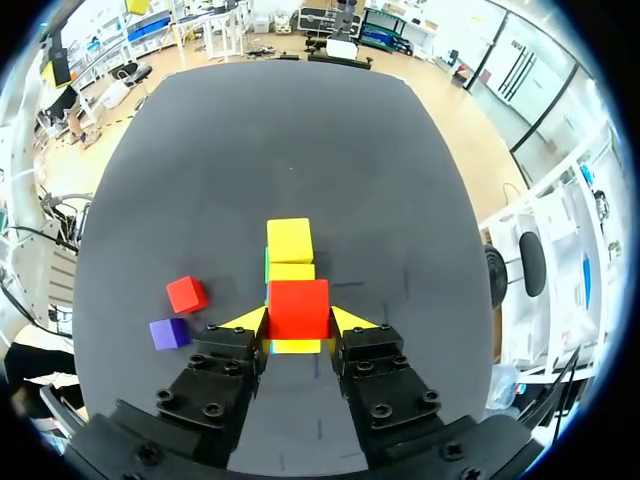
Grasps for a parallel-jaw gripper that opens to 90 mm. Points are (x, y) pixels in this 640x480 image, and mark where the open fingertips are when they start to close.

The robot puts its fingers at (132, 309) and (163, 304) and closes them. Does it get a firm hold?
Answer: No

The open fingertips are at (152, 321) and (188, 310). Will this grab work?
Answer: No

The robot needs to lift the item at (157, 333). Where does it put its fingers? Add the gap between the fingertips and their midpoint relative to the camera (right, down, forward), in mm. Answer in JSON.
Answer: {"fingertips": [[151, 338], [198, 326]], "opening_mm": 69, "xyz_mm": [-144, 108, 177]}

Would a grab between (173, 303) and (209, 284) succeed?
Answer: Yes

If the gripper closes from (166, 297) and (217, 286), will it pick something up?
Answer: Yes

